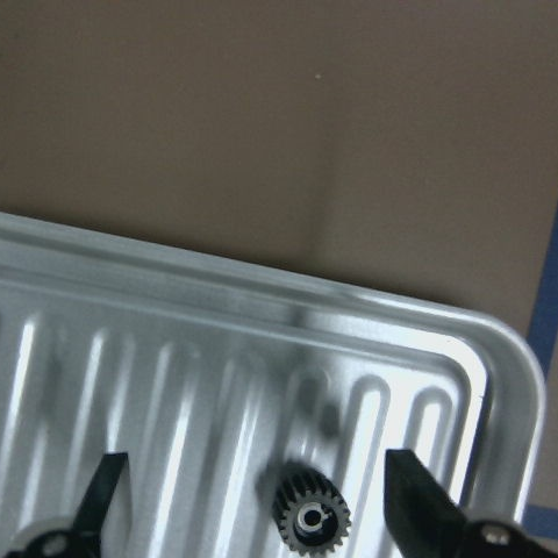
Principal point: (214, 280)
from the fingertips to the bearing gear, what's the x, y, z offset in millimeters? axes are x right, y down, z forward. (17, 11, 0)
